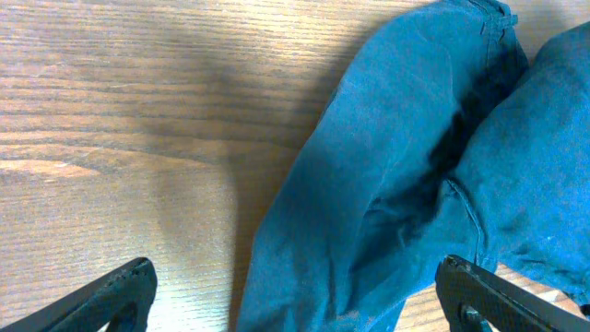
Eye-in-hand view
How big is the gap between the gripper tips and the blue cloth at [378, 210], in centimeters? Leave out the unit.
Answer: 10.1
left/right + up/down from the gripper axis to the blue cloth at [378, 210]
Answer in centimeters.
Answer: 5.0 to the right / 3.2 down
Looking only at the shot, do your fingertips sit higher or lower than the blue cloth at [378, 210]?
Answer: lower
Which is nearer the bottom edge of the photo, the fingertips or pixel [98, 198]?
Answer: the fingertips
